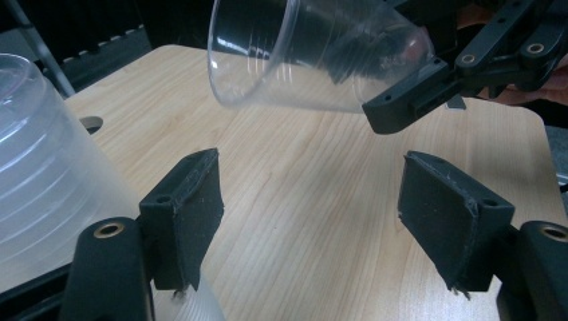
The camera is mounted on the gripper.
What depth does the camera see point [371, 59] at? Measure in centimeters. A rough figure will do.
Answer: 12 cm
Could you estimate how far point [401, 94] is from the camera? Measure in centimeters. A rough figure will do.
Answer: 13 cm
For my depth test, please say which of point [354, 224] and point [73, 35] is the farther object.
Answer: point [73, 35]
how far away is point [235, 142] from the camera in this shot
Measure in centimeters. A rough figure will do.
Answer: 34 cm
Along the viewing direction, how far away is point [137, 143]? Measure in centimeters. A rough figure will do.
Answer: 34 cm
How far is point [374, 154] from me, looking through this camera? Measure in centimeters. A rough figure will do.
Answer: 31 cm
